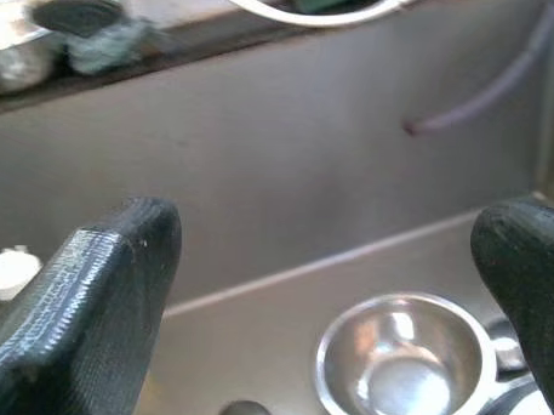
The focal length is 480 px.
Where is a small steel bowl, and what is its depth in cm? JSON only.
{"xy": [405, 368], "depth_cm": 35.5}
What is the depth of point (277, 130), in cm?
37.5
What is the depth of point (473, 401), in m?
0.29
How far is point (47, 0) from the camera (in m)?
0.12
